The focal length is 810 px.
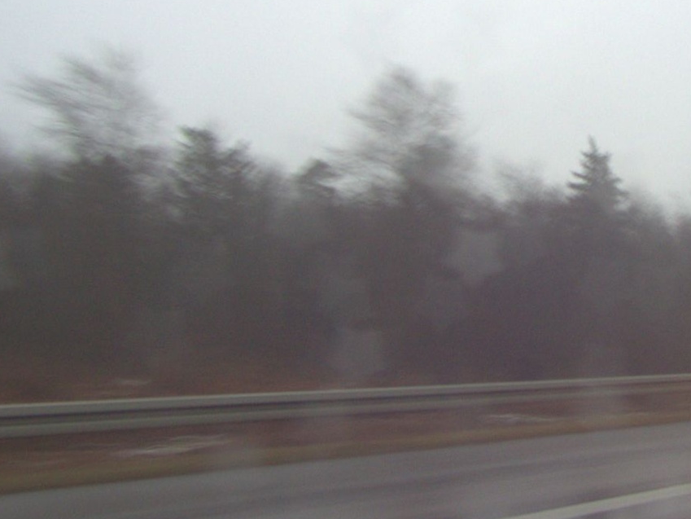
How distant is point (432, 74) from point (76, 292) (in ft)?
137

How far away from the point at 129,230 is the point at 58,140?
7808 mm

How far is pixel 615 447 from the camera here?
9.84 metres

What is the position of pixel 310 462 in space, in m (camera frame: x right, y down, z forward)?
(-0.37, 2.21, 9.23)

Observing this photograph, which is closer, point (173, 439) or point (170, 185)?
point (173, 439)

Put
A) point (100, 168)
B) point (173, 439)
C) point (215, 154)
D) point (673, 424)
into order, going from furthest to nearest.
1. point (215, 154)
2. point (100, 168)
3. point (173, 439)
4. point (673, 424)

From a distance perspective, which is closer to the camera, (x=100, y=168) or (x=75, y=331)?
(x=75, y=331)

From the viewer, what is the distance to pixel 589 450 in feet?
32.3

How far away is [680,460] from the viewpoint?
28.3 feet

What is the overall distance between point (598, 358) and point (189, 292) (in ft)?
80.7

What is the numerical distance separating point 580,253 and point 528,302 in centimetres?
359

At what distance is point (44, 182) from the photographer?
169ft

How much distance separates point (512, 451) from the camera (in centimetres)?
969

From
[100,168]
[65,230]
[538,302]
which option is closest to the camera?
[538,302]

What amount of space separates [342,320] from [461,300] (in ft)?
25.7

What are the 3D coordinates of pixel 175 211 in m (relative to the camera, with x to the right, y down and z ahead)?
(-11.08, -3.03, 58.38)

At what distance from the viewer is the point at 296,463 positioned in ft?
30.2

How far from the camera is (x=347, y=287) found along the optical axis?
35279 millimetres

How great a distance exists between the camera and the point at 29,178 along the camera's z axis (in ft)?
174

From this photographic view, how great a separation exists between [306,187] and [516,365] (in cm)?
4753

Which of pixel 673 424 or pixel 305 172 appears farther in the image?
pixel 305 172

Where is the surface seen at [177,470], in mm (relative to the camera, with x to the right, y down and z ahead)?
(-1715, 2137, 8831)

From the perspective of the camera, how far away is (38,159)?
51518 mm
